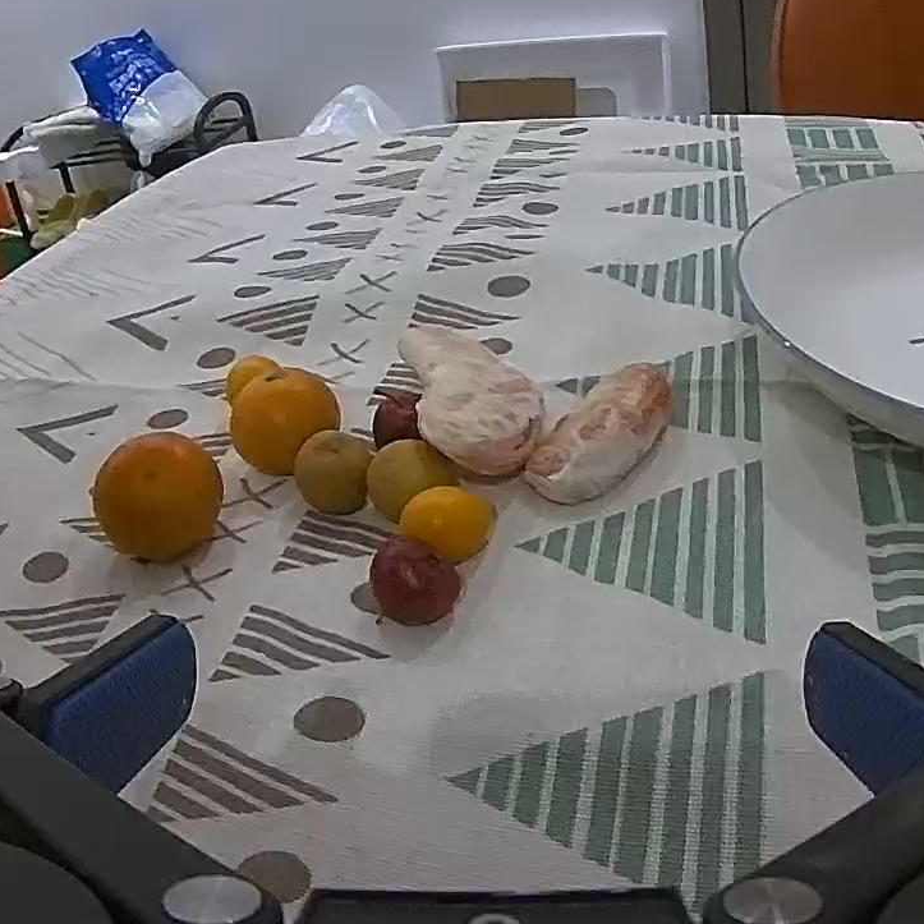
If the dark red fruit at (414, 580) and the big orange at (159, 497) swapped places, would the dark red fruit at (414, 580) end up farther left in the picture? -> Yes.
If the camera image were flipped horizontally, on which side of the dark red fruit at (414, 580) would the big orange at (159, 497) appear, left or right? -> Right.
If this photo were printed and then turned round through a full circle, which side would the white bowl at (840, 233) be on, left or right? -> Right.
